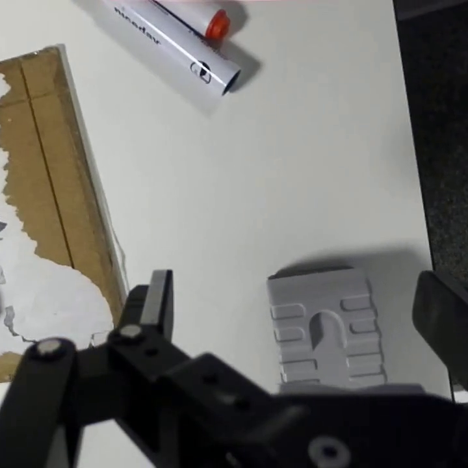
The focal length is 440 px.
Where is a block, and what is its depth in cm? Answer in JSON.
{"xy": [327, 338], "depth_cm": 23.1}
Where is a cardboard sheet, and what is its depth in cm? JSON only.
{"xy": [48, 175], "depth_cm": 28.6}
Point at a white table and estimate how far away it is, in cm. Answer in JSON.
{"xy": [285, 163], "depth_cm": 26.6}
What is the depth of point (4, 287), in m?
0.304
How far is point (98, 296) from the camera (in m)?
0.296
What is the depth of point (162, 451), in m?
0.101
